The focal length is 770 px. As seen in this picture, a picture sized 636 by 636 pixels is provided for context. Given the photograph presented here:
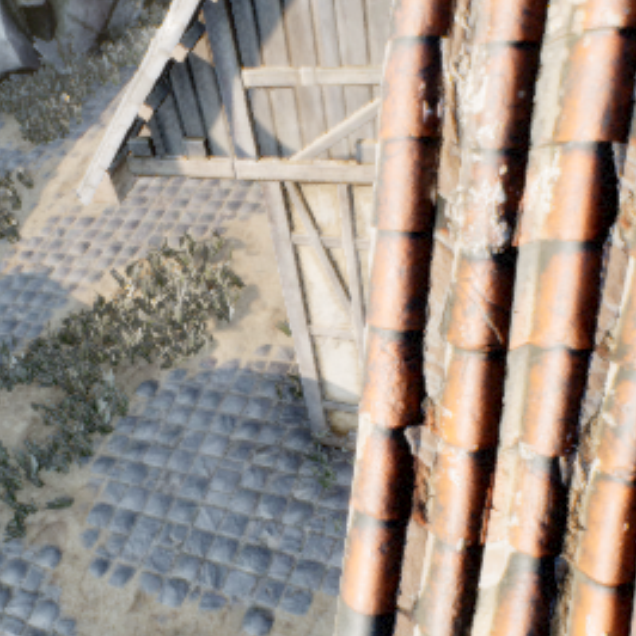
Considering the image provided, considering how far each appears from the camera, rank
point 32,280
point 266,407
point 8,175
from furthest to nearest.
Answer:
point 8,175
point 32,280
point 266,407

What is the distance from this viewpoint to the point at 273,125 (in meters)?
4.50

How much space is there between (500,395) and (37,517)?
19.7 feet

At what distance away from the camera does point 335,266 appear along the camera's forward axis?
5.41m

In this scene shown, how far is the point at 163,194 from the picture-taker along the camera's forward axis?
33.4ft

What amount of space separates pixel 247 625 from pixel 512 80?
5077 mm

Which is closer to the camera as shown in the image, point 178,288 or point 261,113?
point 261,113

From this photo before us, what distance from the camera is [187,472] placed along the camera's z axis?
691 cm

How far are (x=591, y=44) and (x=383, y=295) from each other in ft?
2.10

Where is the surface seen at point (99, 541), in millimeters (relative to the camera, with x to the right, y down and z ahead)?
(-1971, 2004, 6465)

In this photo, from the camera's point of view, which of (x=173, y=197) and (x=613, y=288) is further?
(x=173, y=197)

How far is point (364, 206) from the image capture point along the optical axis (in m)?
4.99

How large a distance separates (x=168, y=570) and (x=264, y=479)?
3.84 feet

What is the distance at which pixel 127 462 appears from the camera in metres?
7.06

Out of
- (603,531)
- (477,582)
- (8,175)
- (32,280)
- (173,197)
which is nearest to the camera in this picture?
(603,531)

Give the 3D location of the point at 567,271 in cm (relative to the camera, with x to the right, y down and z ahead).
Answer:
(49, -9, 170)

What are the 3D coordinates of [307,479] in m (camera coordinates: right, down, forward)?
(-0.15, 1.44, 6.73)

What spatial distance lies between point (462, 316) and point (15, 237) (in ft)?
30.9

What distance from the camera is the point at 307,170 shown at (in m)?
4.61

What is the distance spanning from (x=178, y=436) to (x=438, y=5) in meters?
5.95

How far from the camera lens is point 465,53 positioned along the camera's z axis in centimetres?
183

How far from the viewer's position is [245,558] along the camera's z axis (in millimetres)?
6232
